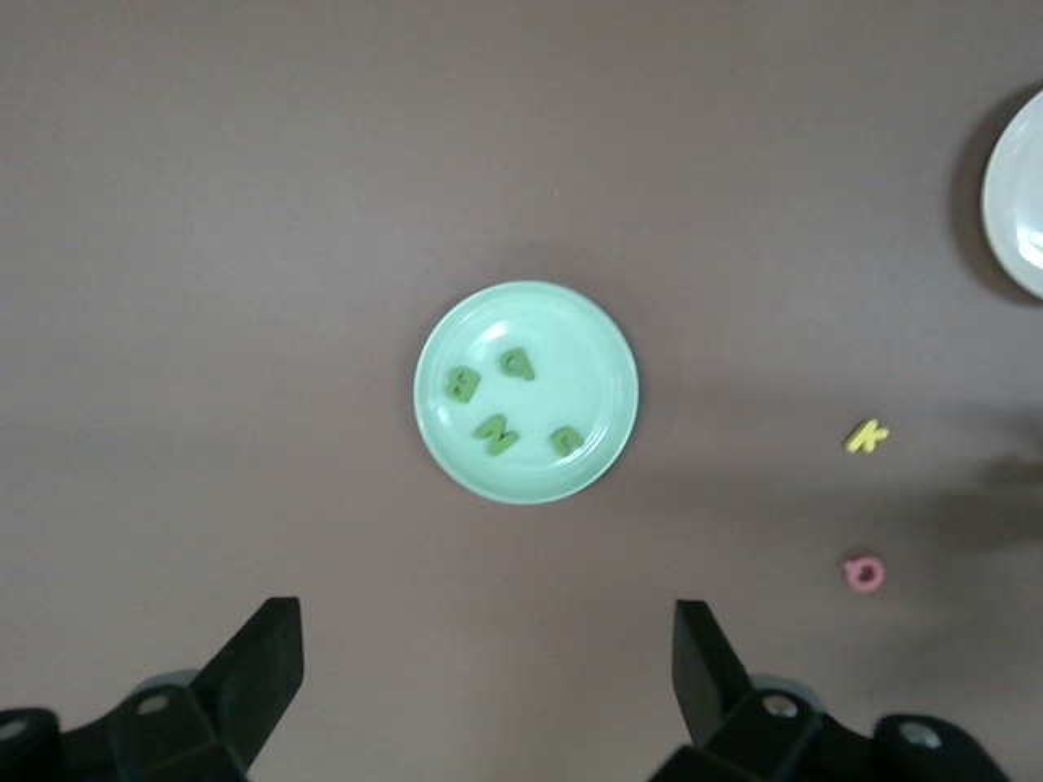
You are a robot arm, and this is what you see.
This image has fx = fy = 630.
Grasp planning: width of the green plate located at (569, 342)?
20.1 centimetres

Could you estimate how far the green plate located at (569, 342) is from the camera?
57.8 centimetres

